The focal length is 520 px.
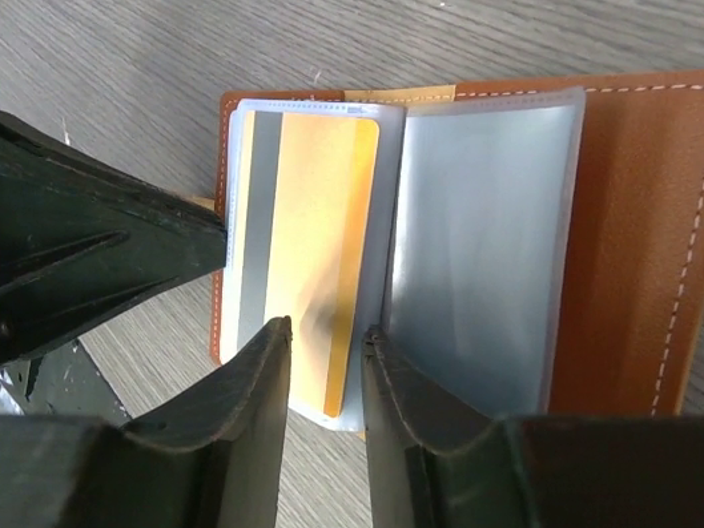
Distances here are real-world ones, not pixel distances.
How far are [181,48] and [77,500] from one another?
208mm

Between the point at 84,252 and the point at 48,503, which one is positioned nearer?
the point at 48,503

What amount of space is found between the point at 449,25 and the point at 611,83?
4.4 centimetres

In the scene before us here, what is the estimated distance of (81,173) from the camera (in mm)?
150

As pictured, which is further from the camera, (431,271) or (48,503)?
(431,271)

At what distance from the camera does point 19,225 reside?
0.14 m

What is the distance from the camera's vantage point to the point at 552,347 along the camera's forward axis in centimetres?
10.7

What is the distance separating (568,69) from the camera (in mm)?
118

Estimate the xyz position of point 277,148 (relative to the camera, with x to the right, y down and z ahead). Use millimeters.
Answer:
(-22, -34, 154)

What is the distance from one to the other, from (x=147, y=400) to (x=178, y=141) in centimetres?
12.8

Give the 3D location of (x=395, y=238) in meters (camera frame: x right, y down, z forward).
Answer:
(0.011, -0.006, 0.134)

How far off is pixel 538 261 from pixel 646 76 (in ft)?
0.14

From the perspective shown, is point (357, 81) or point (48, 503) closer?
point (48, 503)

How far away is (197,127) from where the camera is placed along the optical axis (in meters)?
0.20

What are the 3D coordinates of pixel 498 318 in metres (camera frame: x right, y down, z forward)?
(0.031, 0.012, 0.112)

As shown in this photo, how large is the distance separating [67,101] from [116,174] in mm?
148

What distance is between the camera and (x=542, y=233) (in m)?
0.10

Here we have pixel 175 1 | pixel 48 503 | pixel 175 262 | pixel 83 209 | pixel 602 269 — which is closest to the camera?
pixel 48 503

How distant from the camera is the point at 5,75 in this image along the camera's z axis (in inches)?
12.83

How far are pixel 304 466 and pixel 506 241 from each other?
0.389ft

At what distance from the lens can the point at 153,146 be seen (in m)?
0.23

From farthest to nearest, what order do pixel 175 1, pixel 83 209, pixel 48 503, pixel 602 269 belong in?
pixel 175 1 → pixel 83 209 → pixel 602 269 → pixel 48 503

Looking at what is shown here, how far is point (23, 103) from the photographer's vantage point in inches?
12.34
